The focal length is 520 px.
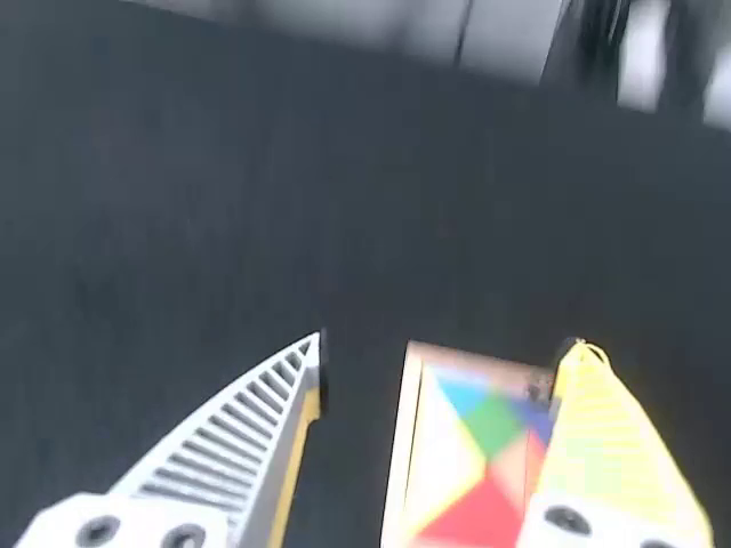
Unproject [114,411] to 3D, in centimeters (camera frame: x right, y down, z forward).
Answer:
(-15.5, 9.4, 33.9)

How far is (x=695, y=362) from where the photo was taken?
0.392 metres

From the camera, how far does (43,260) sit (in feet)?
1.208

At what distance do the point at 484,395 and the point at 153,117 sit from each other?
0.332 metres

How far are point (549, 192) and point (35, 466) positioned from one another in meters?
0.418

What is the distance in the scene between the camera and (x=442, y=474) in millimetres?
344

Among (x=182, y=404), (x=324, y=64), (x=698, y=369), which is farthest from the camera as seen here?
(x=324, y=64)

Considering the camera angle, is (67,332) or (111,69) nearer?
(67,332)

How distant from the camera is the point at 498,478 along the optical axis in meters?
0.345

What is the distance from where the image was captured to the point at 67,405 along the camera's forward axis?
0.337 m

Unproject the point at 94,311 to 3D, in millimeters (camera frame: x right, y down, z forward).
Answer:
(-179, 30, 360)

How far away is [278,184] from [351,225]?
0.218 feet

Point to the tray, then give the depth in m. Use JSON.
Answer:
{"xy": [399, 457], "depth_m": 0.343}

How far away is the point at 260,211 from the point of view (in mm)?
398

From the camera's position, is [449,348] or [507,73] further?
[507,73]

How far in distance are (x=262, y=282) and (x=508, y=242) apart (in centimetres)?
19.4

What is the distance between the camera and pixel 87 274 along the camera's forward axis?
368 mm

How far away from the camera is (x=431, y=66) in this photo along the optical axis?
46.5 centimetres
